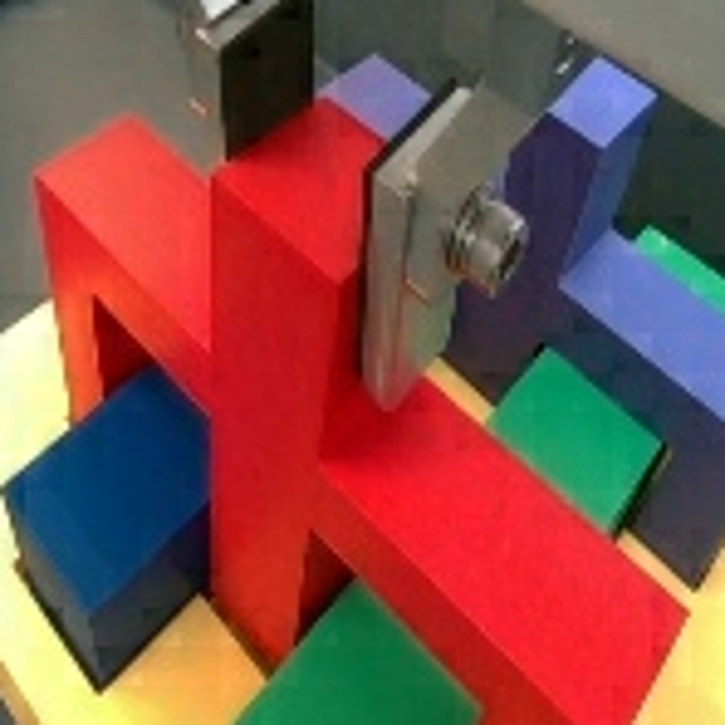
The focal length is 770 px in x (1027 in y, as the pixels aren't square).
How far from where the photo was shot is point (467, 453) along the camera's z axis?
149 millimetres

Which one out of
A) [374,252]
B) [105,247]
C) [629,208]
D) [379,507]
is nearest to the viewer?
[374,252]

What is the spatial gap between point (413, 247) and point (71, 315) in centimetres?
11.9

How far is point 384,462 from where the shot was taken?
145 mm

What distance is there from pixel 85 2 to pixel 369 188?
39.5 cm

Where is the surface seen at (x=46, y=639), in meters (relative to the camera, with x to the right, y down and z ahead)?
(-0.081, 0.053, 0.186)

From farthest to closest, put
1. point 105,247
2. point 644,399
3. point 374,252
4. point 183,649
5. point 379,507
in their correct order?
point 644,399 > point 183,649 > point 105,247 > point 379,507 > point 374,252

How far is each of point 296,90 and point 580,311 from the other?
108 mm

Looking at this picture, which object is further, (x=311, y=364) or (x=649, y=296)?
(x=649, y=296)

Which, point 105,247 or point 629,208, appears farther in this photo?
point 629,208

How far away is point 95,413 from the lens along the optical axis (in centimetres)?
19.0

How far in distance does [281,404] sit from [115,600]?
0.191 feet

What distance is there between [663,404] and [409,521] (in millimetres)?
102

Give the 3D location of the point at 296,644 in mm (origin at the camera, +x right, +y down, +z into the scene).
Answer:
(-16, 52, 184)

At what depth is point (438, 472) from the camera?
14.5 cm

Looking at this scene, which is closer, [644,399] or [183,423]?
[183,423]

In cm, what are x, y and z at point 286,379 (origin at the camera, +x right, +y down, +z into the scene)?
(-1.4, 0.2, 13.9)

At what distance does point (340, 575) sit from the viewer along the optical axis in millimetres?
184

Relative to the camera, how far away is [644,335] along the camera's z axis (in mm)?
213

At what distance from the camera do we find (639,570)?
14.1cm

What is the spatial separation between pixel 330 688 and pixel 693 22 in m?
0.124

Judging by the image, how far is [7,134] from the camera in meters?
0.375

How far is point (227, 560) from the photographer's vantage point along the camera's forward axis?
188 mm
